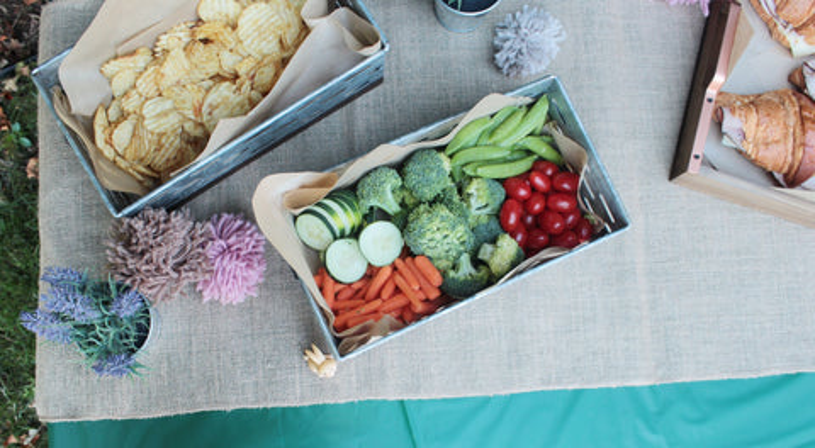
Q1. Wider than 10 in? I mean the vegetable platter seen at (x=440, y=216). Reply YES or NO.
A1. NO

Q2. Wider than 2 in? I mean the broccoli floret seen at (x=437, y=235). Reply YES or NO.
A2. YES

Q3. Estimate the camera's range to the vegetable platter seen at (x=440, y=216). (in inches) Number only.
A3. 27.9

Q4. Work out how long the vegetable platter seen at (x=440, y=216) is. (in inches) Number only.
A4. 13.2

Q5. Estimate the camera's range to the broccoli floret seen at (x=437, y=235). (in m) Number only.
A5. 0.708

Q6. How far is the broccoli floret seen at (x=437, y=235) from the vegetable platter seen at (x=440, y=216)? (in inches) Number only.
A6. 0.7

